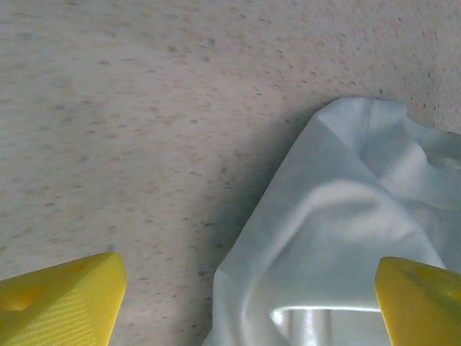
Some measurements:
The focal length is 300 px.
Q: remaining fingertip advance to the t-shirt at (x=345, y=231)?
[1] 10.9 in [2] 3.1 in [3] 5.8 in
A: 2
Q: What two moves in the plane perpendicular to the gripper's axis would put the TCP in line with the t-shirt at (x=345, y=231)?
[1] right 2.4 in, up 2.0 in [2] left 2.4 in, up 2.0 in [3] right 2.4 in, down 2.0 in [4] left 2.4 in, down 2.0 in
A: 3
